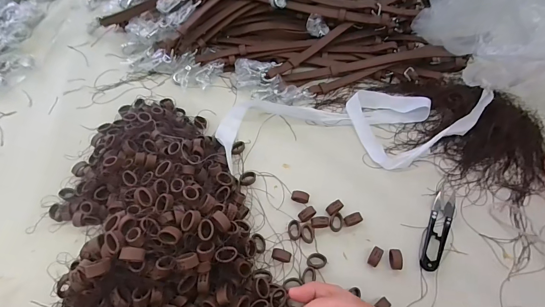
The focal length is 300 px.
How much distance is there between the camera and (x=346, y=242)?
0.343 meters

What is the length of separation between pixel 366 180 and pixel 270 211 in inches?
5.04

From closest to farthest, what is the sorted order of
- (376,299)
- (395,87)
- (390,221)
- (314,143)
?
(376,299) → (390,221) → (314,143) → (395,87)

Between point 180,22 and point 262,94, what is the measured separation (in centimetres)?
17.7

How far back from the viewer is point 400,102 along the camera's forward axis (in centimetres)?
43.2

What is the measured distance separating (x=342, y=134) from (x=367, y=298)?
209mm

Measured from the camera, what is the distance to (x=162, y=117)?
400 mm

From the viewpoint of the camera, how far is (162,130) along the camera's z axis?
1.252ft

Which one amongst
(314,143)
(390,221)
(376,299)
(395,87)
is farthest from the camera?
(395,87)

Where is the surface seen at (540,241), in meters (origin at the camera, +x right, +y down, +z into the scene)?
(0.296, 0.097, 0.332)

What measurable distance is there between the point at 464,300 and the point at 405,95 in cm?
27.7

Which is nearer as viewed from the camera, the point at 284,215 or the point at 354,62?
the point at 284,215

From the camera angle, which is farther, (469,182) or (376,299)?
(469,182)

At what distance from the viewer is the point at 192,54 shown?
1.593ft

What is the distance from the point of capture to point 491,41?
343 mm

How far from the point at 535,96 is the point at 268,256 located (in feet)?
1.462

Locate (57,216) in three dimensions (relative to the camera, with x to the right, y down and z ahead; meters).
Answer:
(-0.253, 0.074, 0.355)

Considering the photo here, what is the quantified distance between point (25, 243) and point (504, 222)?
0.549 m

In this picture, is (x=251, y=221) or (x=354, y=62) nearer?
(x=251, y=221)

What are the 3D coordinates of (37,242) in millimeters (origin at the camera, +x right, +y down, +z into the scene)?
(-267, 101, 342)

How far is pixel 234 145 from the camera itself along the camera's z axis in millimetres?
406

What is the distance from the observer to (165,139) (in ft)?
1.233

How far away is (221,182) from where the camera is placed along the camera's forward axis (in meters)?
0.346
